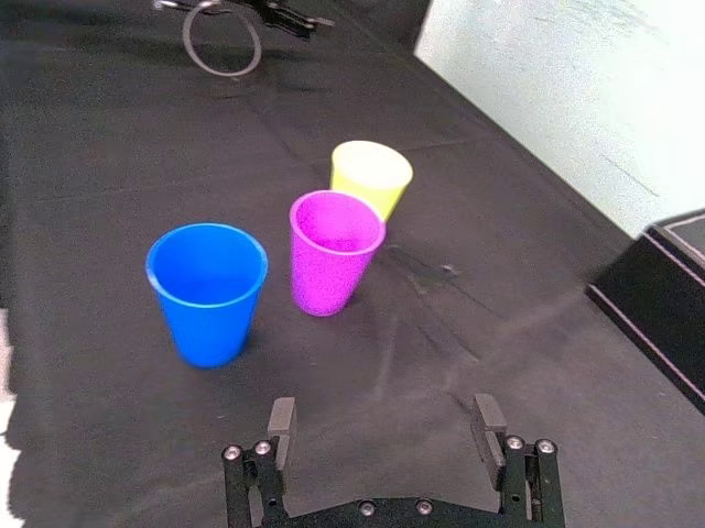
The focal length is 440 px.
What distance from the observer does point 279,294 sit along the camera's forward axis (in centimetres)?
34.6

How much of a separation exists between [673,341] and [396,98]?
18.16 inches

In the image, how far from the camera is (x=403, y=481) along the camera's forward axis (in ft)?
0.90

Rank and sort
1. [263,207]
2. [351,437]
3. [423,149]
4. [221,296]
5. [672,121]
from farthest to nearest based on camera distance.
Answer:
[672,121], [423,149], [263,207], [221,296], [351,437]

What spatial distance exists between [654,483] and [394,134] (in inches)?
17.55

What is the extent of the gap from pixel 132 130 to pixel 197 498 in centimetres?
36.4

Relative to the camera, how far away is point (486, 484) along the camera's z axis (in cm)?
28.4

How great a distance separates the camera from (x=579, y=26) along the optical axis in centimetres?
77.5

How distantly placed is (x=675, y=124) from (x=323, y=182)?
1.982ft

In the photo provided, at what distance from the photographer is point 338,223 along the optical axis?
0.33 m

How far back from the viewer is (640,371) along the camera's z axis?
0.39m

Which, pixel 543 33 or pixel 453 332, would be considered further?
pixel 543 33

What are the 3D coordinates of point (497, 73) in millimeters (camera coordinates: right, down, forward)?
(309, -436, 949)

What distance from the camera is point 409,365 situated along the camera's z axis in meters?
0.33

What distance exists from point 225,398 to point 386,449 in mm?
110

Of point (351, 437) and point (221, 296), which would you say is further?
point (221, 296)

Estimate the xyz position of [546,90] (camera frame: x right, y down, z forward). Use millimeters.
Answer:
(379, -360, 858)

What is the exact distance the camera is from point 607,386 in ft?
1.19

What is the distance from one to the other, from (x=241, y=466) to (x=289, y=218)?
0.29 meters

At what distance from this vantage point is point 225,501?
24.2 cm

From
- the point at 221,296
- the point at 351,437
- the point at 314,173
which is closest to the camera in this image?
the point at 351,437

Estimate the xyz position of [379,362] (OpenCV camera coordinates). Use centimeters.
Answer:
(1.7, 6.9, 32.7)
